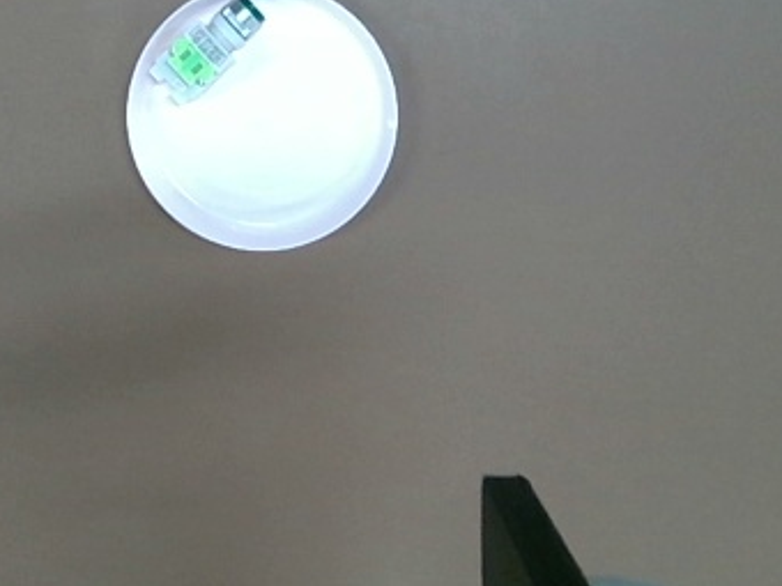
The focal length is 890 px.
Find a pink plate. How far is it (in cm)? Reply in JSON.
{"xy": [307, 159], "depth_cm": 62.2}
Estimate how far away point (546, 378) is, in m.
0.638
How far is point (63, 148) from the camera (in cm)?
63.1
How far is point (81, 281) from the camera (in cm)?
64.2
